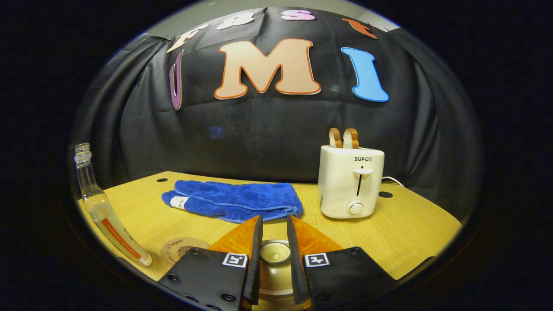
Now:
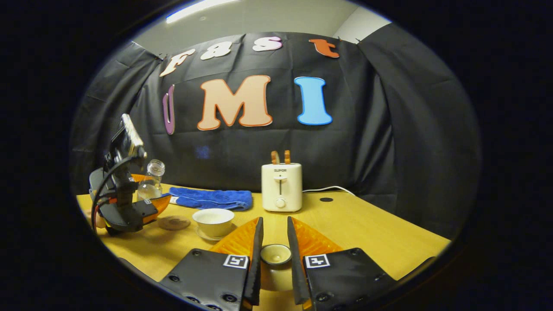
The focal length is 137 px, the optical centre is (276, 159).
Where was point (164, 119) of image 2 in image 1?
[170, 94]
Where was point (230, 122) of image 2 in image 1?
[263, 88]
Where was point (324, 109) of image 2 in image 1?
[380, 84]
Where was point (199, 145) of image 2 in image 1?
[216, 120]
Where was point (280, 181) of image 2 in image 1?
[360, 176]
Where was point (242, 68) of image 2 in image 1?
[272, 32]
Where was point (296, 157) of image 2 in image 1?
hidden
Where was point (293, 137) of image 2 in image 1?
[348, 112]
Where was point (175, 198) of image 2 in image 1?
[183, 201]
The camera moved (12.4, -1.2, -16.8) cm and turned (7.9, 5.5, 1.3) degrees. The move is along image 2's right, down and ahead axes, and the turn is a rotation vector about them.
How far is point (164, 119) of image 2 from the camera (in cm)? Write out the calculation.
In image 1: (170, 94)
Lens distortion: too large to triangulate
Depth: about 59.3 cm
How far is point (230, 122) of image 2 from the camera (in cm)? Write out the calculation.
In image 1: (263, 88)
Lens distortion: too large to triangulate
Depth: about 59.5 cm
